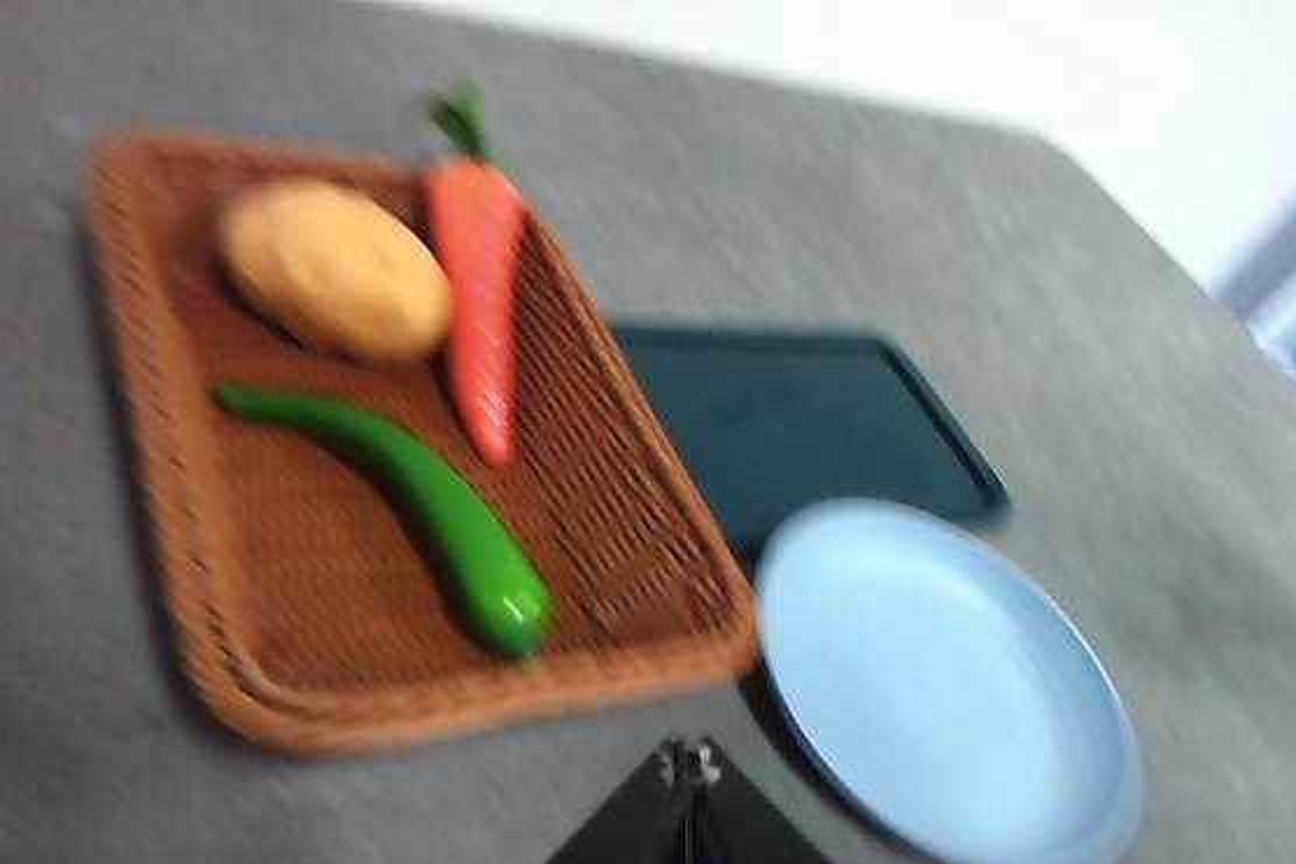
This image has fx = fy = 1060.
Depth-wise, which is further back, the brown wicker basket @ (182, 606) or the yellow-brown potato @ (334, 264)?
yellow-brown potato

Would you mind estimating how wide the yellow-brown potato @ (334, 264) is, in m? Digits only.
0.06

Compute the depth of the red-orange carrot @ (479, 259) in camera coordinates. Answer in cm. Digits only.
46

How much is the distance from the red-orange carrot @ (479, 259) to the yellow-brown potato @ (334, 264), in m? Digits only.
0.06

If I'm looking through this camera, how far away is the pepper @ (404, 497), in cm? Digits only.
40

